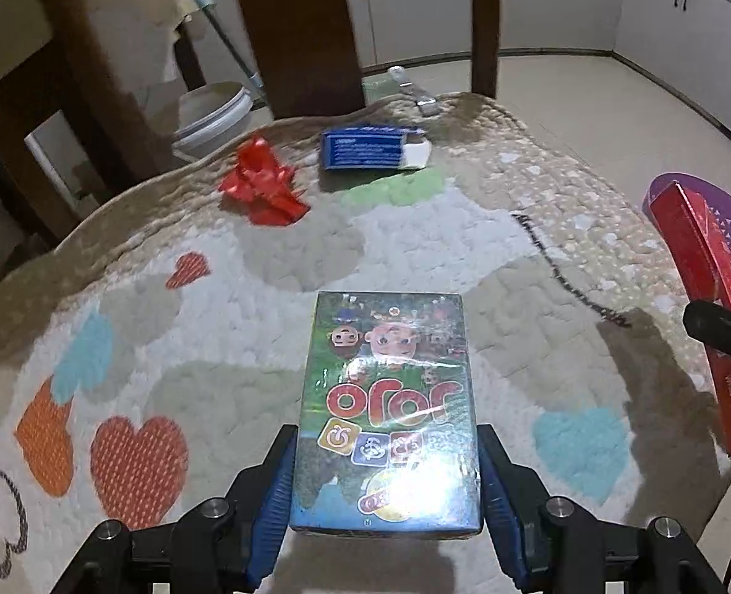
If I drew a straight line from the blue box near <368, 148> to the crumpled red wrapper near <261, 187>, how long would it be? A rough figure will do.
About 10 cm
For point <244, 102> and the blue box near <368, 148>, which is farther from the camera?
Point <244, 102>
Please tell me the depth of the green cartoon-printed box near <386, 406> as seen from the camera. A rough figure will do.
About 11 cm
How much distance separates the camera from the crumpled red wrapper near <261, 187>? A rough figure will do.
About 31 cm
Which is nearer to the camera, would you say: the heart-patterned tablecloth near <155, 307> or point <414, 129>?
The heart-patterned tablecloth near <155, 307>
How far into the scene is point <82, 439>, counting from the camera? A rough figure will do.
About 21 cm
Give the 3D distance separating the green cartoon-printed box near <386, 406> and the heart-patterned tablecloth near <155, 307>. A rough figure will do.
About 24 cm
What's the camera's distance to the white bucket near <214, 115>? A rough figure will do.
About 72 cm
